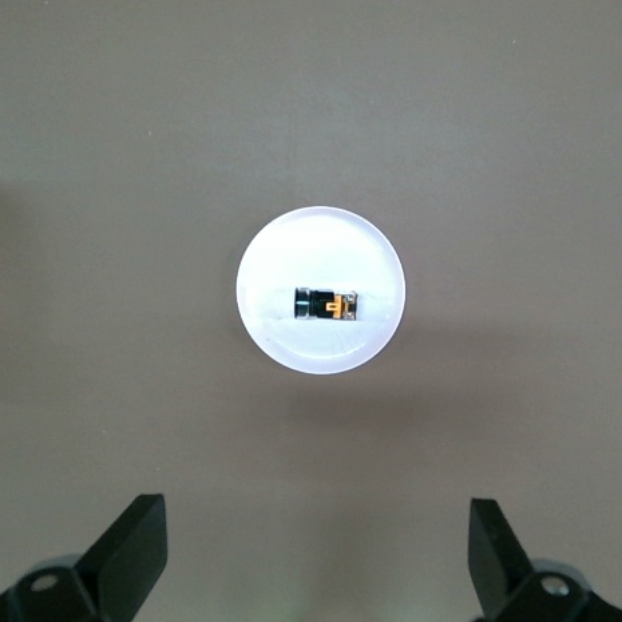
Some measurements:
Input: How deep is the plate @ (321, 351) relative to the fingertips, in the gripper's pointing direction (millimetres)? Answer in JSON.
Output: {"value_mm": 433}
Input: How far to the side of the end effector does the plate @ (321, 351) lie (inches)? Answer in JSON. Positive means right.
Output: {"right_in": -1.0}
